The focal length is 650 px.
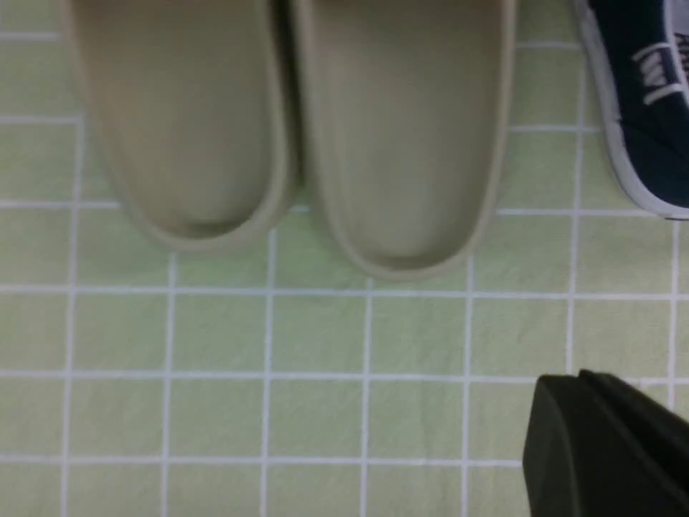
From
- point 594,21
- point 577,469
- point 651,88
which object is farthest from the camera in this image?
point 594,21

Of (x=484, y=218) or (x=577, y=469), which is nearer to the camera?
(x=577, y=469)

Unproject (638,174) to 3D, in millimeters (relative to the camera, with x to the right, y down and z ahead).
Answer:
(127, -36, 286)

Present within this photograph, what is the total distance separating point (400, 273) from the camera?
0.282 metres

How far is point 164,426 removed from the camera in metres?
0.309

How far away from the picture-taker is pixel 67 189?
31.2cm

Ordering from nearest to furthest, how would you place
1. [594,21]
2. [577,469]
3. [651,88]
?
1. [577,469]
2. [651,88]
3. [594,21]

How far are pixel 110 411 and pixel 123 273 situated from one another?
0.067 metres

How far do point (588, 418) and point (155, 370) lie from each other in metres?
0.247

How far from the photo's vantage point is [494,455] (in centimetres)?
30.8

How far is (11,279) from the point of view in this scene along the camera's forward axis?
0.311m

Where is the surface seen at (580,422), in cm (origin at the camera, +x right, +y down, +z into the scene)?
(3.6, 2.5, 10.0)

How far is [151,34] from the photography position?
11.61 inches

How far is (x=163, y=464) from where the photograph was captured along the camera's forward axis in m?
0.309

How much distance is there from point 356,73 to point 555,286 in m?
0.135

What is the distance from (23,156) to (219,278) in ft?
0.371

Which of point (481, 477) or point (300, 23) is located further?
point (481, 477)

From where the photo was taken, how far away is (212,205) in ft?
0.955

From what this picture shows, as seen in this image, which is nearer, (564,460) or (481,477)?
(564,460)

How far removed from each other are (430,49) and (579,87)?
75 millimetres

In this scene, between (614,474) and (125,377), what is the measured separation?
0.264 m

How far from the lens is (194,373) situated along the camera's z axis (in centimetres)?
31.0

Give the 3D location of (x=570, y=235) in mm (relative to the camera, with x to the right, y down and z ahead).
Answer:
(106, -11, 309)
